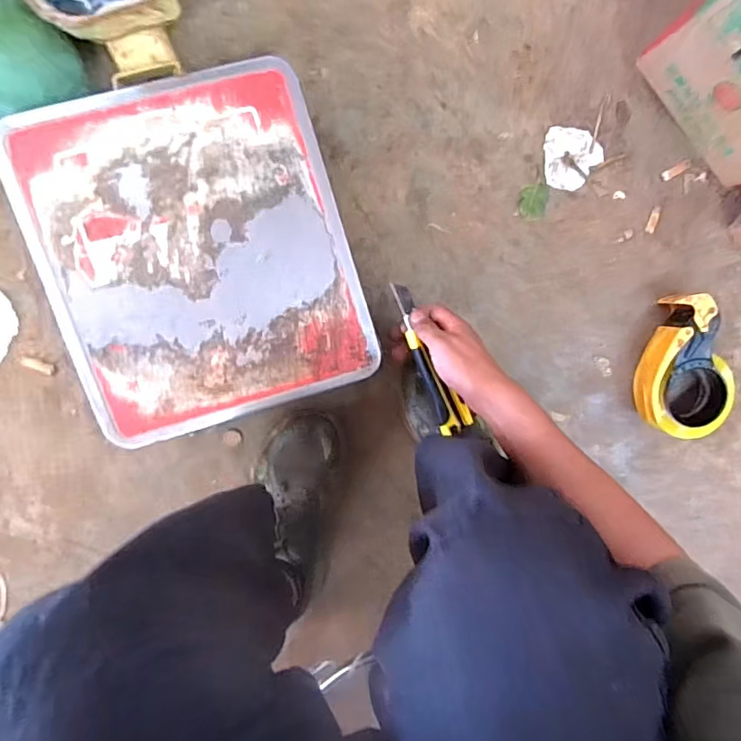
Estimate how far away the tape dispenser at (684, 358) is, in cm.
66.0
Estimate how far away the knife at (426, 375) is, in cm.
56.1
